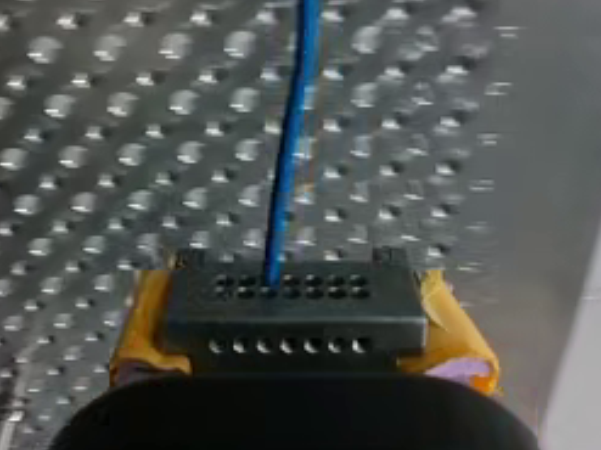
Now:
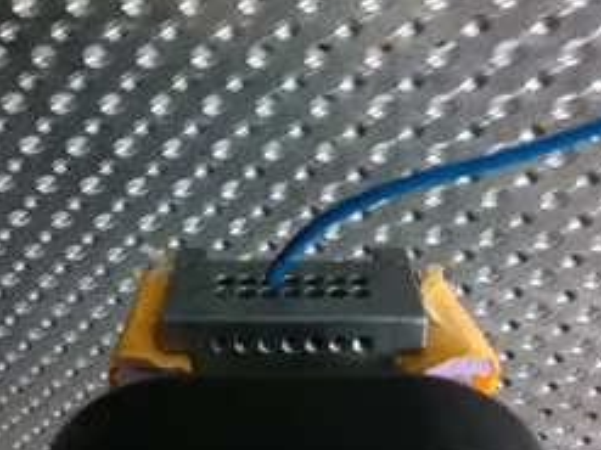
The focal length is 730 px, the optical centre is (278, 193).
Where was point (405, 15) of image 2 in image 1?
out of view
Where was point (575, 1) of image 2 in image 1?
out of view
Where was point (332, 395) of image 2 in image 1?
on the gripper
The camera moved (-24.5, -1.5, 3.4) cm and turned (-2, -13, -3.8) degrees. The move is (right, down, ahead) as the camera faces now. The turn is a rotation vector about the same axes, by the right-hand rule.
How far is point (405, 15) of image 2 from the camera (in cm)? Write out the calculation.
In image 1: out of view, so can't triangulate
Estimated depth ≈ 23.1 cm
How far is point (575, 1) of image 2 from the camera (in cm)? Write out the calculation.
In image 1: out of view, so can't triangulate
Estimated depth ≈ 21.9 cm
